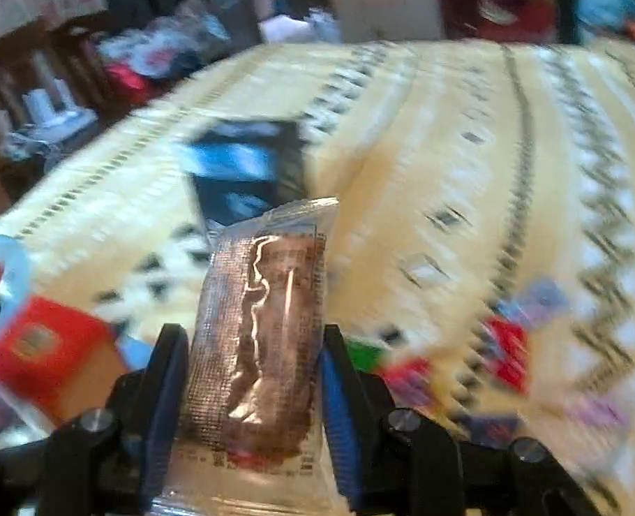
| the brown snack bar distance to camera | 11.0 centimeters |
